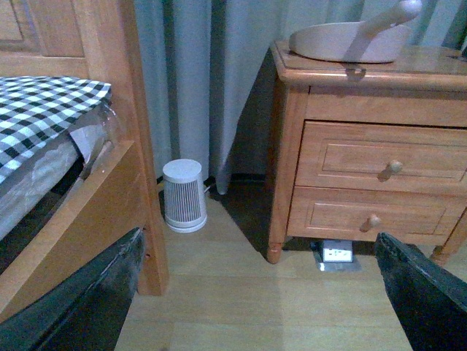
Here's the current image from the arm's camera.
> Measured only along the gripper's pointing direction, how far away from the fingertips is the black-and-white checked sheet at pixel 44,110?
(A) 23 cm (B) 49 cm
A
